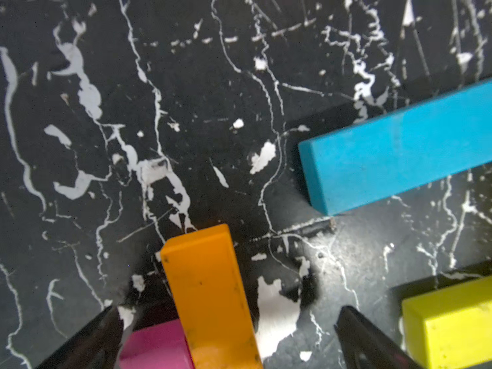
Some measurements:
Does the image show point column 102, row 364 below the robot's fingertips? yes
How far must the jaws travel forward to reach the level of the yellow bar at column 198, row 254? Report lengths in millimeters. 5 mm
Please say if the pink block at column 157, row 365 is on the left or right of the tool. left
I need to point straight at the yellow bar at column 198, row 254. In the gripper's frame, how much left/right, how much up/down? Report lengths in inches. left: 0.5 in, up: 1.1 in
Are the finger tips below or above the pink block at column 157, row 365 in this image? above
